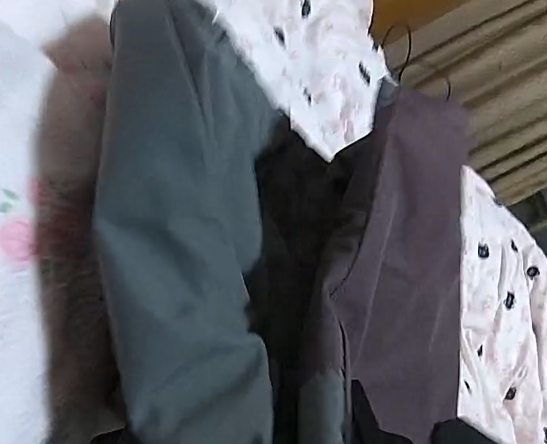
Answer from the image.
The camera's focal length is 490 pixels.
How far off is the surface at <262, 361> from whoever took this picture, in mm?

109 mm

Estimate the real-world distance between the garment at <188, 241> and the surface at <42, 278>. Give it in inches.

1.3 in

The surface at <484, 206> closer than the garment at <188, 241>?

no

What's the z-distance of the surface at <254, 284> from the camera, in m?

0.129 m

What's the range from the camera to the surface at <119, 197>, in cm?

10.5 cm

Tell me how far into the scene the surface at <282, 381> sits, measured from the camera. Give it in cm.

11.6 cm

